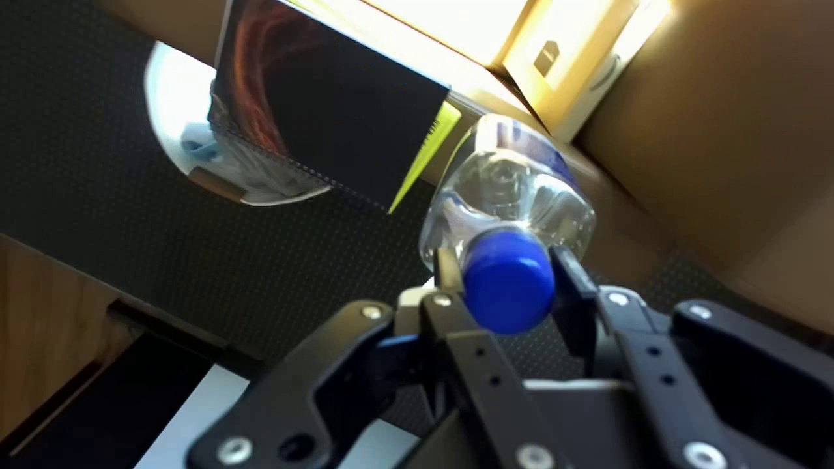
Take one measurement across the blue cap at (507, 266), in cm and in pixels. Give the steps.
Real span ~ 3.8 cm
Opposite edges: (505, 228), (513, 334)
Span in the image = sqrt((513 - 505)**2 + (334 - 228)**2) = 106 px
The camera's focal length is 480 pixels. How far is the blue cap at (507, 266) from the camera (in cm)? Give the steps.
Distance from the camera = focal length * real span / span in the image = 480 * 3.8 / 106 = 17.2 cm
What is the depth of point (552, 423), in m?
0.087
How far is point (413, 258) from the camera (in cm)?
134.8
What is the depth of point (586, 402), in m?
0.094
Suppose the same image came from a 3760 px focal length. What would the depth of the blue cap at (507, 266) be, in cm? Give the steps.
Distance from the camera = focal length * real span / span in the image = 3760 * 3.8 / 106 = 134.8 cm
